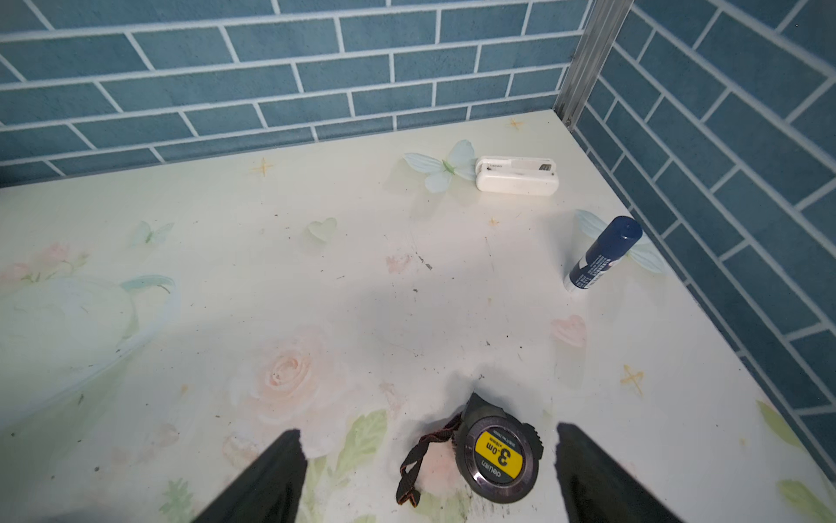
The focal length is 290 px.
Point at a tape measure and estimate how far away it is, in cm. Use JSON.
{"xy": [497, 443], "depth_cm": 22.0}
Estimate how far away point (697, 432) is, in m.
0.265
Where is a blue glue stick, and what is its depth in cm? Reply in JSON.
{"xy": [619, 236], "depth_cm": 25.3}
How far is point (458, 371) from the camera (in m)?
0.283
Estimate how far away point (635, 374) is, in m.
0.288
